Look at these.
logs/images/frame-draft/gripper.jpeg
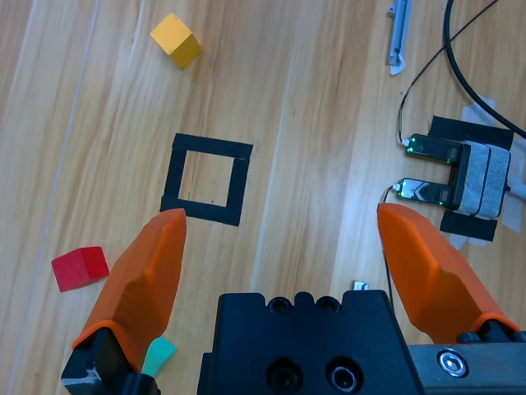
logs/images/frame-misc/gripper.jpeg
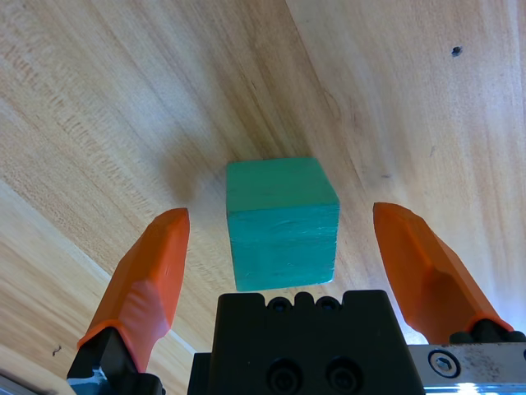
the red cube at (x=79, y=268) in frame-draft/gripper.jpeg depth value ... 37 cm
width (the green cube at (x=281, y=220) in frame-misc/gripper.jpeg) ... 4 cm
